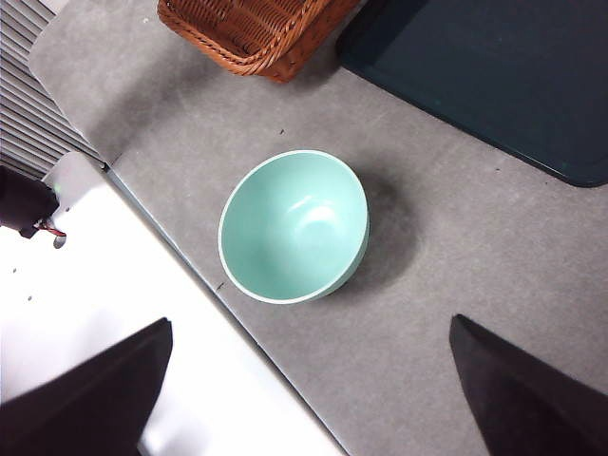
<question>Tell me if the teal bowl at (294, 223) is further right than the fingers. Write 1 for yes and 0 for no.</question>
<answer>0</answer>
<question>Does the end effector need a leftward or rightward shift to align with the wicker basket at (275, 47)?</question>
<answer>The wicker basket at (275, 47)? left.</answer>
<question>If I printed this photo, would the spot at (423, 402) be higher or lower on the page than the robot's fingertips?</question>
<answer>The spot at (423, 402) is lower in the photo.</answer>
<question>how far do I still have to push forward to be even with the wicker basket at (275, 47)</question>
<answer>0.290 metres along the approach axis.</answer>
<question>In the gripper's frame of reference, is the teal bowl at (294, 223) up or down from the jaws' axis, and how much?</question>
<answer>It's 0.059 metres down in the gripper's frame.</answer>
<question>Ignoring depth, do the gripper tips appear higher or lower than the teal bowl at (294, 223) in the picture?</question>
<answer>In the picture, the gripper tips appear lower than the teal bowl at (294, 223).</answer>
